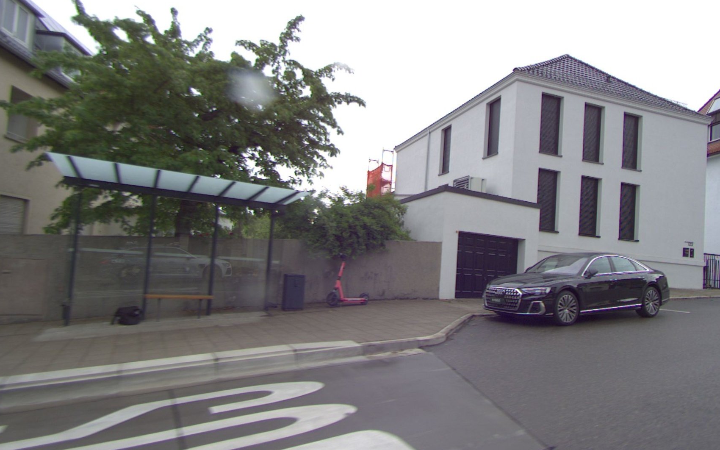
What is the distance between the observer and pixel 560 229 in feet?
52.9

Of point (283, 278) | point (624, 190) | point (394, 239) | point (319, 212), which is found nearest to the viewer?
point (283, 278)

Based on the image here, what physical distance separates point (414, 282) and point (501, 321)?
144 inches

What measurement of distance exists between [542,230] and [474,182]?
3.14m

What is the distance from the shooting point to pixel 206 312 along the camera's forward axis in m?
8.83

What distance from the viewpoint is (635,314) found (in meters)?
9.46

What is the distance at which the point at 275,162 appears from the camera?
11.8m

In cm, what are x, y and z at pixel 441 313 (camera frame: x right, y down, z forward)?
(175, 182, 877)

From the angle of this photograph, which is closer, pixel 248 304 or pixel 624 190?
pixel 248 304

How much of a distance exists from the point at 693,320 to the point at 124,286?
12.0 m

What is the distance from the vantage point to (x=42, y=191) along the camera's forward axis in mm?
13955

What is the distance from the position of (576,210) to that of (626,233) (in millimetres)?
2758

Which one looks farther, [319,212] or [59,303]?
[319,212]

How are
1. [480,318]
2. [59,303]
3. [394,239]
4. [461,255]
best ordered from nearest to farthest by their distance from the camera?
[59,303], [480,318], [394,239], [461,255]

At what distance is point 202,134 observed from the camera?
38.0 feet

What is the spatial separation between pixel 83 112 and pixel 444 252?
9407 millimetres

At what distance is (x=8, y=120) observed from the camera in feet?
44.1

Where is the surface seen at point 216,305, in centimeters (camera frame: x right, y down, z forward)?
(-322, 173, 944)

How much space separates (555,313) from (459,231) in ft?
15.8

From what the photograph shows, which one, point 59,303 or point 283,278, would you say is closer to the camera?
point 59,303

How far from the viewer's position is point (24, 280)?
7967 mm

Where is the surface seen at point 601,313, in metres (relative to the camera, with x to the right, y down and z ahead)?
(5.68, 2.00, 9.52)

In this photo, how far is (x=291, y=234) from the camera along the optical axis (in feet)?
35.3
